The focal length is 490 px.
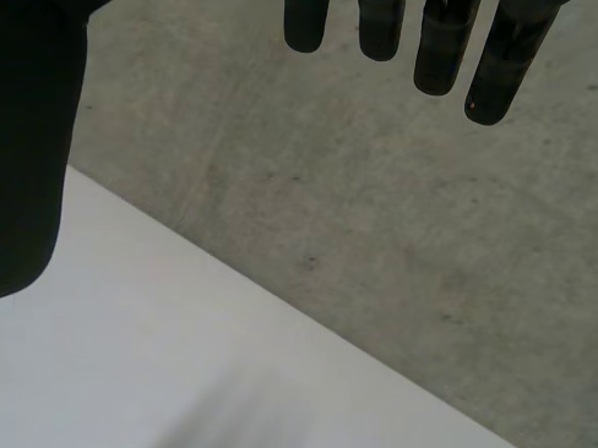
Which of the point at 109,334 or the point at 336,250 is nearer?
the point at 109,334

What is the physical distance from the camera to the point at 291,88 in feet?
2.19

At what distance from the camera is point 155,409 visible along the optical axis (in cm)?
39.4

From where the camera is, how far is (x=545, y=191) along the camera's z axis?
608 millimetres

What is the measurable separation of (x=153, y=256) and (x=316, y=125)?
0.28 m

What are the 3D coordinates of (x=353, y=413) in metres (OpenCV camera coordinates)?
(0.061, 0.212, 0.537)

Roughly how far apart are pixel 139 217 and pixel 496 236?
507 millimetres

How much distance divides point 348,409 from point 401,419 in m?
0.08

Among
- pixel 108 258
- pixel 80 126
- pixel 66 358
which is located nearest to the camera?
pixel 66 358

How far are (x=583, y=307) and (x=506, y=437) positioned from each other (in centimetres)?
20.8

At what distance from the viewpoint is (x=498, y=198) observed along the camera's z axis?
62.3cm

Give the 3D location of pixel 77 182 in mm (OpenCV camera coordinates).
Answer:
(-339, -63, 727)

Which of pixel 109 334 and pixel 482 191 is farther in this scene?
pixel 482 191

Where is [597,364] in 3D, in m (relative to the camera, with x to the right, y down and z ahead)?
(0.382, 0.180, 0.622)

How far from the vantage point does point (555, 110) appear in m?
0.59

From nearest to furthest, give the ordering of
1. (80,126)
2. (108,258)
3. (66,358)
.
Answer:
(66,358), (108,258), (80,126)

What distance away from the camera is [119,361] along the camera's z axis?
16.67 inches

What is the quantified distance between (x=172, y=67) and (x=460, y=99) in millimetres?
405

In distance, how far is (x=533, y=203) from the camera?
61.3 cm

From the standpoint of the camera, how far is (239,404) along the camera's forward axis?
453 millimetres

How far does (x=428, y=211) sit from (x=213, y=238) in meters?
0.31

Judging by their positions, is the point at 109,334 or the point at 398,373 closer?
the point at 109,334

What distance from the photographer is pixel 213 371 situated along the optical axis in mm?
477
